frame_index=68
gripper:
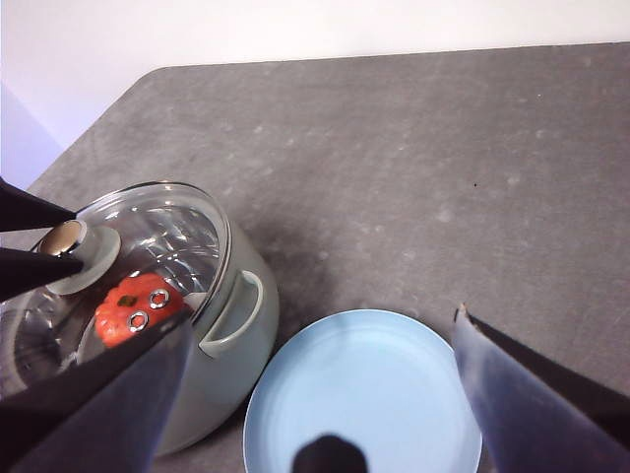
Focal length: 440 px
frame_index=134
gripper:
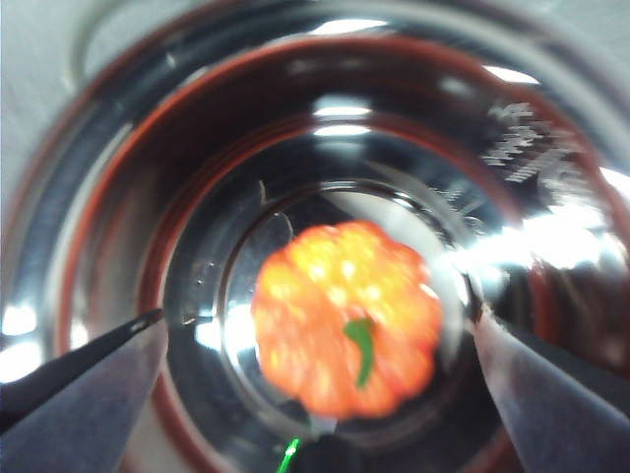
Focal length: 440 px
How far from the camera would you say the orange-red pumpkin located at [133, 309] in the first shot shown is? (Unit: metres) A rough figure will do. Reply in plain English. About 0.40 metres.
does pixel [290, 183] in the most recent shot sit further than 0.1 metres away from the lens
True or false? true
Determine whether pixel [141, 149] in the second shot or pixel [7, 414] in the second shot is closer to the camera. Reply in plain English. Pixel [7, 414] in the second shot is closest.
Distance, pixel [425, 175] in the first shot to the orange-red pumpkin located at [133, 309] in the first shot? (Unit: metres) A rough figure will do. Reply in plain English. About 0.36 metres, straight-line.
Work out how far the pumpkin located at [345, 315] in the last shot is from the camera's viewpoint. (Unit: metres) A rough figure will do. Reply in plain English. Looks like 0.16 metres.
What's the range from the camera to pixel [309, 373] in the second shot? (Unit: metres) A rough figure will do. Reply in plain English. Maybe 0.16 metres.
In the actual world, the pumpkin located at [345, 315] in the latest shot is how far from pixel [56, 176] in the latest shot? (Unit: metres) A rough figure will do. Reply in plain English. Around 0.11 metres.
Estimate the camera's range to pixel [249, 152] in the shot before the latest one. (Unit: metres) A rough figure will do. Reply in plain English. Approximately 0.69 metres.
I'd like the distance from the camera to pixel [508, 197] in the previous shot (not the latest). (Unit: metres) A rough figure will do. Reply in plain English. Maybe 0.49 metres.
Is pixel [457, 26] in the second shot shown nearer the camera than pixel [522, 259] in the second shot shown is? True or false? true
